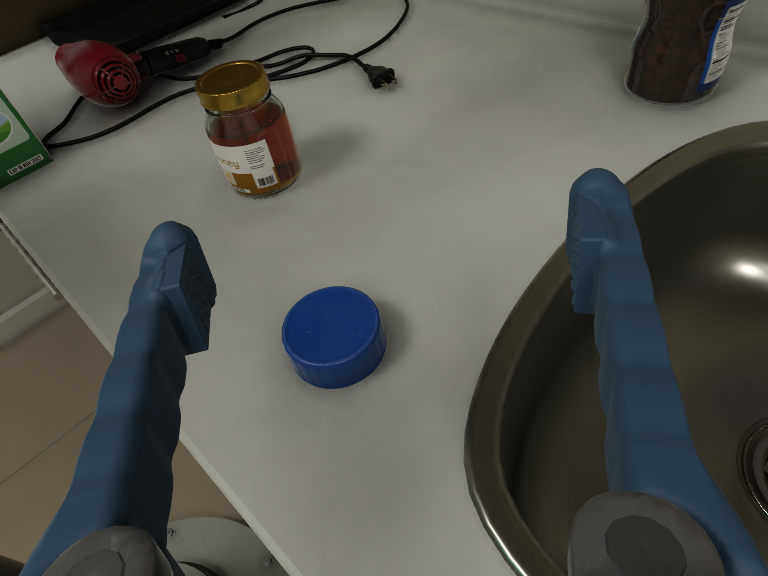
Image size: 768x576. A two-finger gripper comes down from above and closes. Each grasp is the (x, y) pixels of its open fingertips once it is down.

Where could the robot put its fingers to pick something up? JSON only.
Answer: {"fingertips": [[275, 364], [397, 319]]}

